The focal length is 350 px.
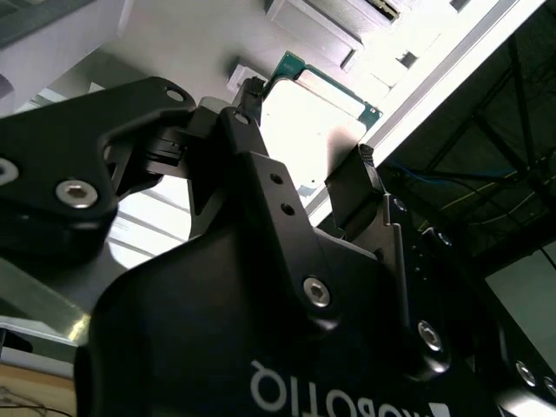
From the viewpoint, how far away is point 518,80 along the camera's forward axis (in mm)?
930

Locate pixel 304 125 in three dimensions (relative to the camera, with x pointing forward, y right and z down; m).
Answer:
(0.148, 0.012, -0.035)

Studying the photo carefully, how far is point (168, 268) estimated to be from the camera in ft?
0.22

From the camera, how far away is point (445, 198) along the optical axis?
1334mm

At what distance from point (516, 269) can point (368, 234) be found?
1243 millimetres

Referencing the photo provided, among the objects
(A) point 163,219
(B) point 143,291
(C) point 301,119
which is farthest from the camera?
(A) point 163,219

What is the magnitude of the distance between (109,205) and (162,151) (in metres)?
0.04

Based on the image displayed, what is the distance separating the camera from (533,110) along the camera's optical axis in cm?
111.4

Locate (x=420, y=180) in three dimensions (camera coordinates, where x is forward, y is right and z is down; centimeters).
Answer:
(123.6, 52.1, -9.8)

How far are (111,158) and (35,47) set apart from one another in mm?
68

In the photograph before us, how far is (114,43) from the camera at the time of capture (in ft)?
0.68

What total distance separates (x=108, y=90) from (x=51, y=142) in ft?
0.09

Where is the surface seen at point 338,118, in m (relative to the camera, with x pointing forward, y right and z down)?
(0.149, 0.027, -0.038)

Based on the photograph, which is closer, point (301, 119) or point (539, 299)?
point (301, 119)

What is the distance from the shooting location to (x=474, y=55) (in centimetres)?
21.5

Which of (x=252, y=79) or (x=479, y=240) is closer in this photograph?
(x=252, y=79)

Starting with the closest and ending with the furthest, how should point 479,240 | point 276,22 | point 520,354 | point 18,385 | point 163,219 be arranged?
point 520,354 < point 276,22 < point 163,219 < point 18,385 < point 479,240

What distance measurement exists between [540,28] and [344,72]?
3.585 ft

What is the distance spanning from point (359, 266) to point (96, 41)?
0.573ft

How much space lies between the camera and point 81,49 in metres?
0.16

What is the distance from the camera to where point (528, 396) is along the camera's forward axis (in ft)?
0.27

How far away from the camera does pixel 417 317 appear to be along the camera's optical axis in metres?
0.08

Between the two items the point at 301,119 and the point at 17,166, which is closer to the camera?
the point at 17,166
